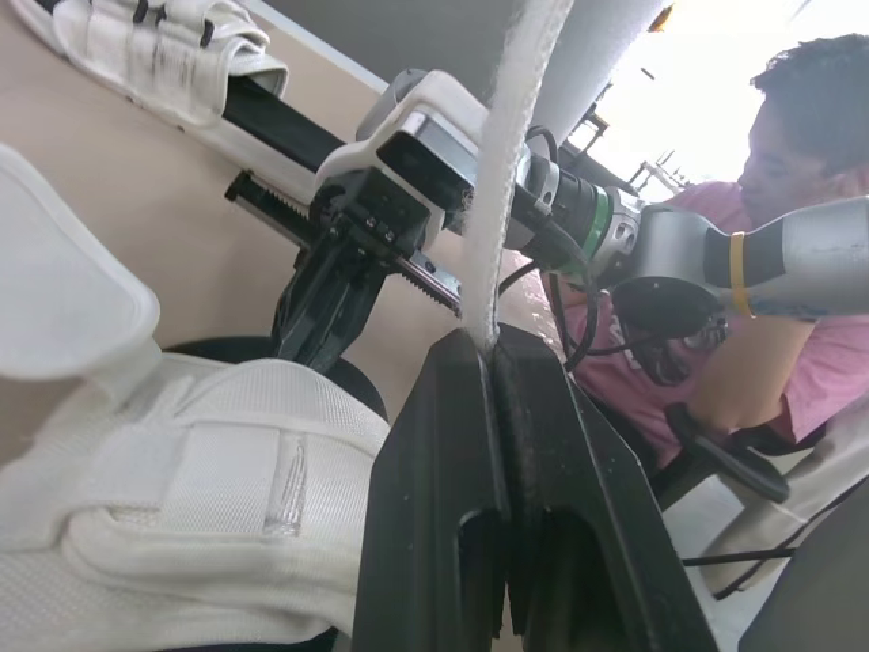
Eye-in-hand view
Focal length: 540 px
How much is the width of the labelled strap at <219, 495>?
Just about 2.4 cm.
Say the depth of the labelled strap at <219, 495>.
About 13.0 cm.
